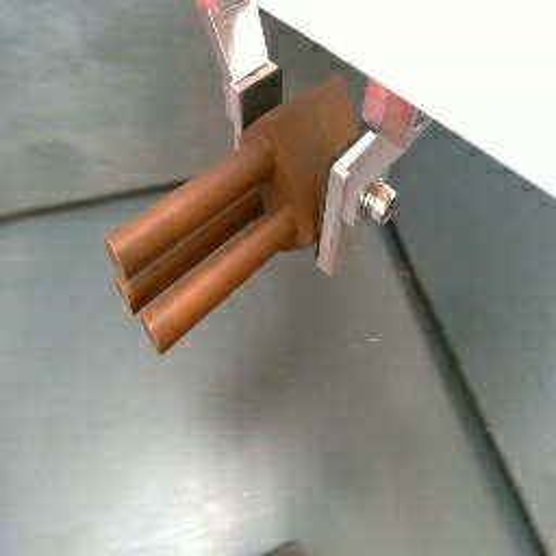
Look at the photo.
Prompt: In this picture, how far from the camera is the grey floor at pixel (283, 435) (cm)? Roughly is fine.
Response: approximately 19 centimeters

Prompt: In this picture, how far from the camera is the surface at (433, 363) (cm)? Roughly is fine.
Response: approximately 21 centimeters

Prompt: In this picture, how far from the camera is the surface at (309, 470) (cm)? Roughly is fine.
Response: approximately 19 centimeters

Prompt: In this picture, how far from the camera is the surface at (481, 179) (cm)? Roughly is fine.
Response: approximately 22 centimeters

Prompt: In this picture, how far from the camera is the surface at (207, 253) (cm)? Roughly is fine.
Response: approximately 13 centimeters

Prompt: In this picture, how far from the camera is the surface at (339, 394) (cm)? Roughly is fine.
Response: approximately 21 centimeters

